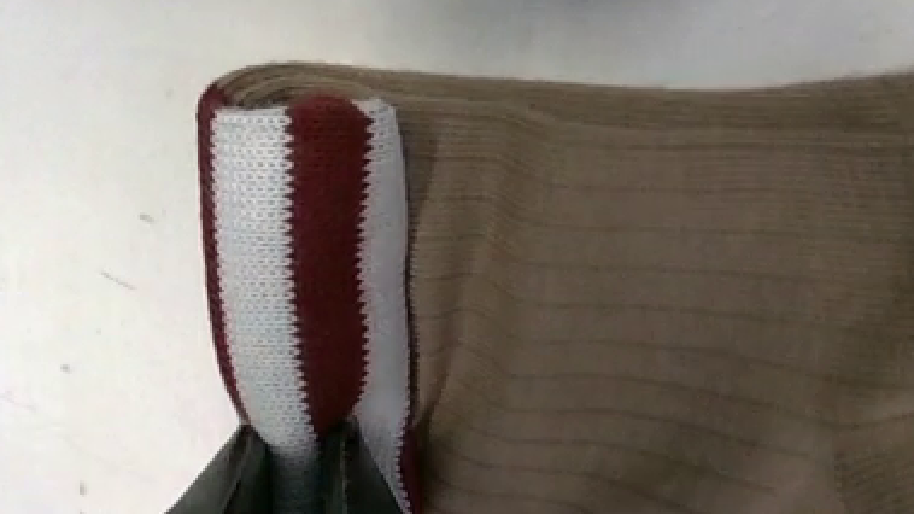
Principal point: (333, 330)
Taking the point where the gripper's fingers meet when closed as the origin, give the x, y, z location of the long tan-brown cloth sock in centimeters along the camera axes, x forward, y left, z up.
-2.2, -6.1, 1.6
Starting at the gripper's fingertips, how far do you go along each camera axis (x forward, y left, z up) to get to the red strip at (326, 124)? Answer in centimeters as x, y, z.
-2.9, -0.4, 4.4
